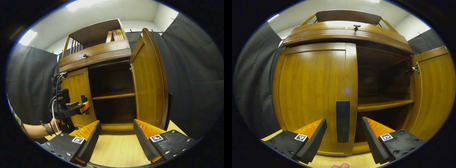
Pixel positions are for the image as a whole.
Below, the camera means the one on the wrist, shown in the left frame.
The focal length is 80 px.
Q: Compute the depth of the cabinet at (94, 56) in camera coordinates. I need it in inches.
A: 18.3
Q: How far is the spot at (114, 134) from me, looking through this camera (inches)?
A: 19.9
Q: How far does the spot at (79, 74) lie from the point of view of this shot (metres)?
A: 0.503
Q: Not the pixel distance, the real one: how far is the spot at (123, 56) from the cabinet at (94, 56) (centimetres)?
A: 19.1
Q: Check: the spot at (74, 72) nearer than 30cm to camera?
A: Nope.
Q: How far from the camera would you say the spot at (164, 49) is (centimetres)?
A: 80.5
